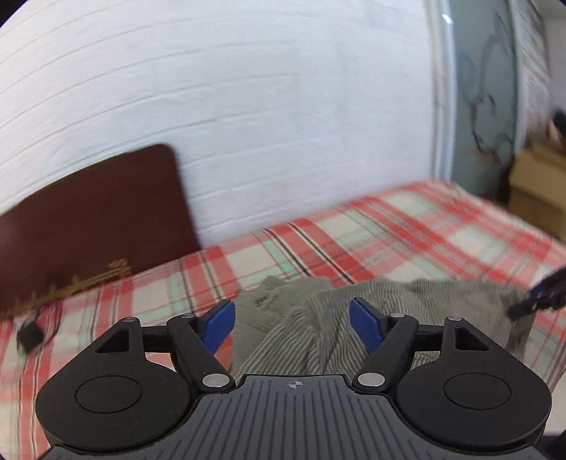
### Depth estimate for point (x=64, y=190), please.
373 mm

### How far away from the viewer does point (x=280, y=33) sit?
463 mm

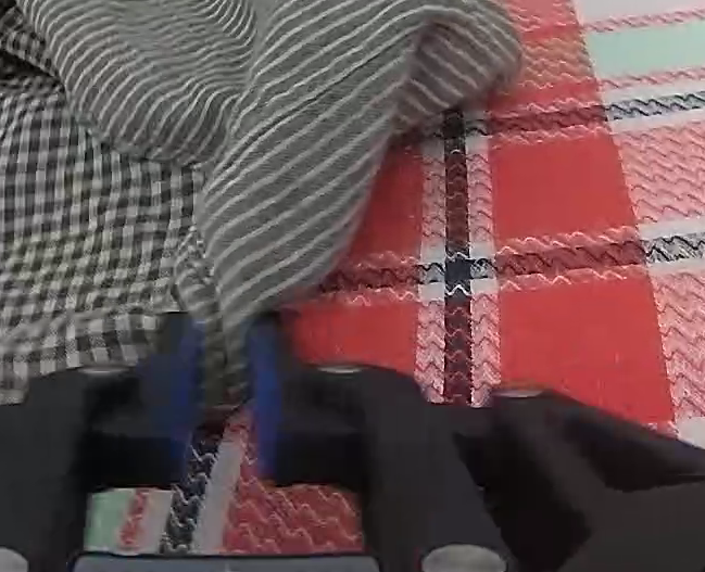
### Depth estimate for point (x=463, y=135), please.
202 mm

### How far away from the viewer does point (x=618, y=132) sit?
190 mm

